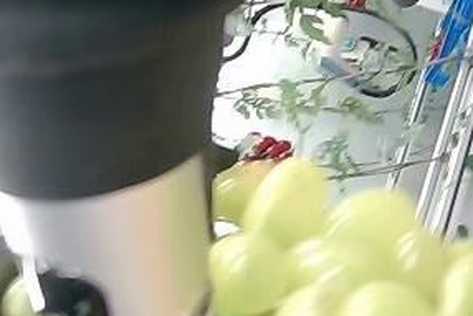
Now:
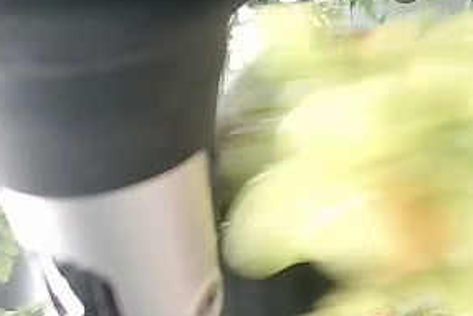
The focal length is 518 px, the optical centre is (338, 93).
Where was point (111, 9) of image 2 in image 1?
on the gripper
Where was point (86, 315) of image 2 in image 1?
moved
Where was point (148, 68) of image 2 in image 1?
on the gripper
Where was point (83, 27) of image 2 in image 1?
on the gripper
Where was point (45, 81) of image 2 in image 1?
on the gripper
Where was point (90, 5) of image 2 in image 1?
on the gripper
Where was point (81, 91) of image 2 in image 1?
on the gripper
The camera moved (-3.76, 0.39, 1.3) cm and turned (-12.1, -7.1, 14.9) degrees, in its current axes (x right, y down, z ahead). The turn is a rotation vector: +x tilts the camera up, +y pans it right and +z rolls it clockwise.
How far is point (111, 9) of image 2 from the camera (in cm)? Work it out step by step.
In image 1: it moves with the camera, so can't triangulate
Depth ≈ 6.0 cm
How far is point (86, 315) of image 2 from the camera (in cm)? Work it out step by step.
In image 1: it moved, so can't triangulate
Depth ≈ 9.8 cm
